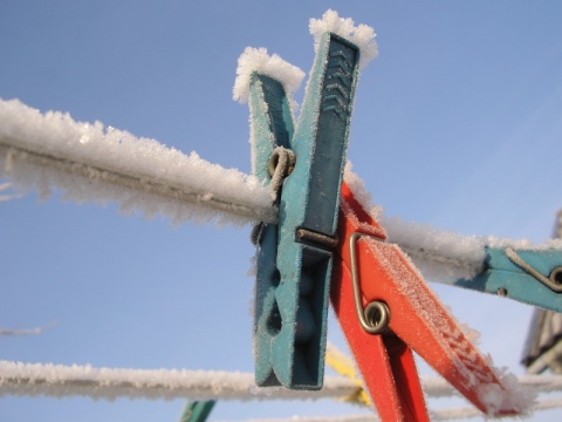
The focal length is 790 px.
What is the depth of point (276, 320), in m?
0.16
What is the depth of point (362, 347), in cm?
15.5
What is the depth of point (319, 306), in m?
0.16
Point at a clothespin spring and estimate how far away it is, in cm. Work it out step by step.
Position in the image: (375, 307)
Edge pixels: (353, 233), (376, 333)
Size in the image = sqrt((376 - 353)^2 + (333 - 233)^2) = 103 px
True size ≈ 2.0 cm
Depth = focal length * true size / size in the image = 790 * 2.0 / 103 = 15.3 cm
